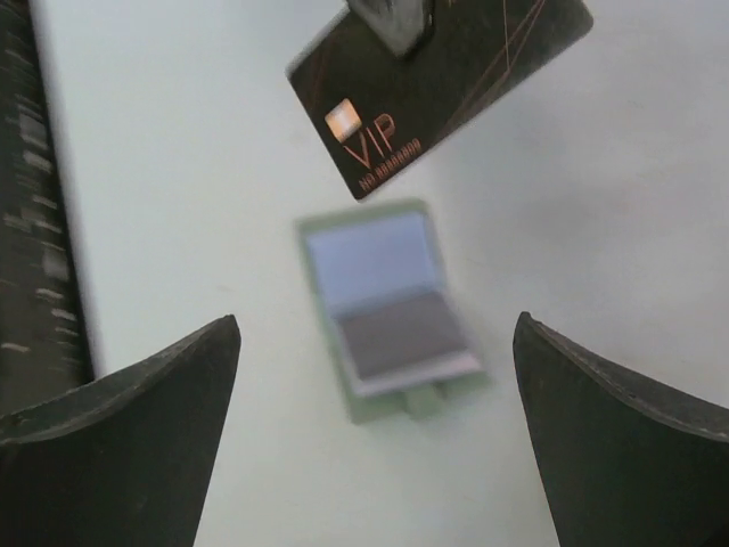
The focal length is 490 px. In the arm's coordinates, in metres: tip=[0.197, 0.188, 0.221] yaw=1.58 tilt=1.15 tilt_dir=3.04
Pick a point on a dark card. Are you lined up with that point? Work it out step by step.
Dark card: pixel (387, 103)
Where the gripper would land if lowered straight down: (305, 367)
Offset right in the image ≈ 0.000 m
Offset up in the image ≈ 0.066 m
Image right, in the arm's axes = (cos(yaw), sin(yaw)) = (cos(1.58), sin(1.58)) = (-0.009, 1.000)
Image up, in the arm's axes = (-sin(yaw), cos(yaw)) = (-1.000, -0.009)
Move = offset right · image right + offset up · image up = 0.000 · (-0.009, 1.000) + 0.066 · (-1.000, -0.009) = (-0.066, -0.001) m
Target = tip + move = (0.197, 0.188) + (-0.066, -0.001) = (0.131, 0.187) m
Distance to move = √((-0.066)² + (-0.001)²) = 0.066 m
Lined up (within 0.02 m)? 0.066 ≥ 0.02, so no
